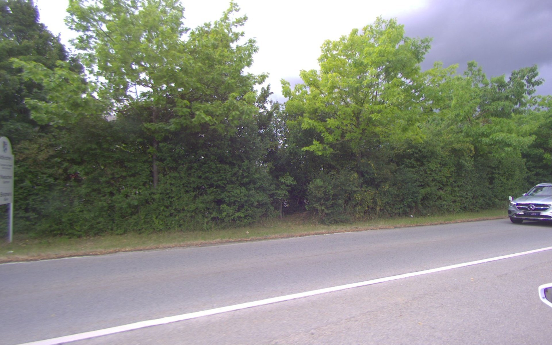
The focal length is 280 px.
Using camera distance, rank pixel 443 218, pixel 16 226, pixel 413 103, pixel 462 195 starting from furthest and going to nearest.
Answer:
pixel 462 195 > pixel 443 218 > pixel 413 103 > pixel 16 226

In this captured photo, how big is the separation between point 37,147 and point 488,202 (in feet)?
72.0

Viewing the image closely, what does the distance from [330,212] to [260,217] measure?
2.86 meters

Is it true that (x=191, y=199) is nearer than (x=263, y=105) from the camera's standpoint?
Yes

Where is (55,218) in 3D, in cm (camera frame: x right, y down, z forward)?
(-634, 121, 806)

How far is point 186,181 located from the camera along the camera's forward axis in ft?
31.2

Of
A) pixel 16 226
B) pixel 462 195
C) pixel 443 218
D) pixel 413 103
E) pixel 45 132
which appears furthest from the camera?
pixel 462 195

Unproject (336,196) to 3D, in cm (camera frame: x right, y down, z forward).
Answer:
(235, 83, 1134)

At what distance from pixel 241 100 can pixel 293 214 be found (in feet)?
19.6

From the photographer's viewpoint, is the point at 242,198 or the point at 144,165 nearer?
the point at 144,165

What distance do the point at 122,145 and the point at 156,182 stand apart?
1509 mm

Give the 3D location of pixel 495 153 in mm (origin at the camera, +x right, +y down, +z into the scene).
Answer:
(11441, -1060, 14872)

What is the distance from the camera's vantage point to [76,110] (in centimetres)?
729

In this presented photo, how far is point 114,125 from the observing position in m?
8.34

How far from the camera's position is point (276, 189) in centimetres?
1249

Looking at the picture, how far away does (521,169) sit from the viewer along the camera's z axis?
61.1ft

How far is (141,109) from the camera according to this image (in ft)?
29.6

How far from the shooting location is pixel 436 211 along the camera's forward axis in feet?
46.6

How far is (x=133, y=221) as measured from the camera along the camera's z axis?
8604 mm

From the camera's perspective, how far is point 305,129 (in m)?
12.3

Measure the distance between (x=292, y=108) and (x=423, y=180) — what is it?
7454 mm

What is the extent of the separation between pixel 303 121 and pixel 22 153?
8.86 metres

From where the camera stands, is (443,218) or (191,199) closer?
(191,199)
